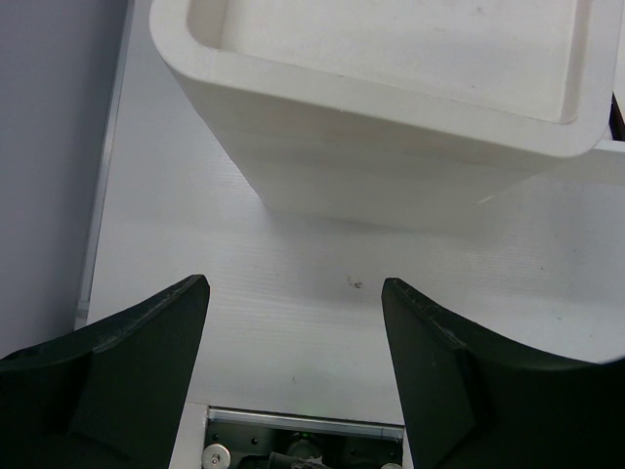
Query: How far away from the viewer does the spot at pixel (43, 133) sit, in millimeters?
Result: 361 mm
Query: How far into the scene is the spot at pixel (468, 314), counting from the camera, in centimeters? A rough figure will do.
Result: 39 cm
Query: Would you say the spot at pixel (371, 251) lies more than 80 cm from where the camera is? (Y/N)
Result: N
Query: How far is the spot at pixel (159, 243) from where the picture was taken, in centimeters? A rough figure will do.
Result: 41 cm
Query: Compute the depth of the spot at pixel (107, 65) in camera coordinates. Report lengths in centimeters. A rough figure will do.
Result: 44 cm
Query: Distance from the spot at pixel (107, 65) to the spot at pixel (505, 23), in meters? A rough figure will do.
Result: 0.43 m
